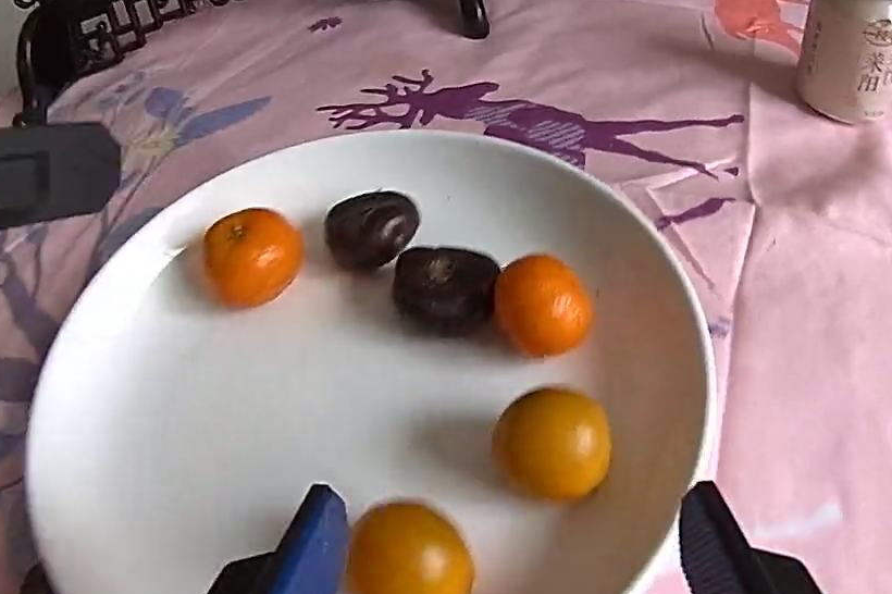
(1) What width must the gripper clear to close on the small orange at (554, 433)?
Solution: ~36 mm.
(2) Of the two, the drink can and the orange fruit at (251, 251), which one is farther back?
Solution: The drink can.
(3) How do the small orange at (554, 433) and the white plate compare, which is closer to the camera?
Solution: The small orange.
